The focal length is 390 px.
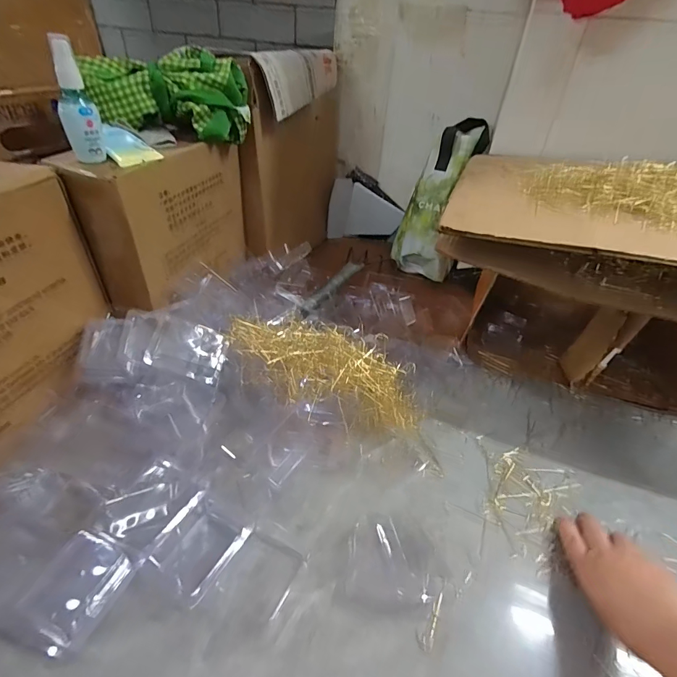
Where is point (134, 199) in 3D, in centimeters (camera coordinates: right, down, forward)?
(-24.5, -16.8, 47.0)

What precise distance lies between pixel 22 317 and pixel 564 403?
725 millimetres

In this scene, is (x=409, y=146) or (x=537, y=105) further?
(x=409, y=146)

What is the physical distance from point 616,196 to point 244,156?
565mm

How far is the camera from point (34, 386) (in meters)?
0.471

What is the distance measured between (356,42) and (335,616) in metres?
0.994

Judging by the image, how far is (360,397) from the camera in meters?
0.484

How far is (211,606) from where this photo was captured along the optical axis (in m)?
0.356

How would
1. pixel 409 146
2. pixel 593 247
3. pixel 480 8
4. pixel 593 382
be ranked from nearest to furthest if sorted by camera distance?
pixel 593 247
pixel 593 382
pixel 480 8
pixel 409 146

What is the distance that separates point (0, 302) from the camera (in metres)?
0.414

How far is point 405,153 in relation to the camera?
35.67 inches

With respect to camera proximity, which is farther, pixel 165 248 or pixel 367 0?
pixel 367 0

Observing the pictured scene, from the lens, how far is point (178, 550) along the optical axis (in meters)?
0.384

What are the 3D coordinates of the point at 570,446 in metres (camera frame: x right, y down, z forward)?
(0.316, 0.147, 0.532)

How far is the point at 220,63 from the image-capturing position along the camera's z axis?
0.564 metres

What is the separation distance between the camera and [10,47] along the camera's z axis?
571 millimetres

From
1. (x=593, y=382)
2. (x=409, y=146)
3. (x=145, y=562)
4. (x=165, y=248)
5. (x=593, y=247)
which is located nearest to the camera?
(x=145, y=562)

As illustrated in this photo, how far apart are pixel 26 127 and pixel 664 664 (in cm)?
92.6

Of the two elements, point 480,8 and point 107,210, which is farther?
point 480,8

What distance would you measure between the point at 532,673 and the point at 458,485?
17.5 centimetres

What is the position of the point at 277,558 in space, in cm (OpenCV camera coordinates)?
(-6.2, 22.0, 39.2)

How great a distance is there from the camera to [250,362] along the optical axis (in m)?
0.488

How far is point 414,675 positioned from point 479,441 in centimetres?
27.2
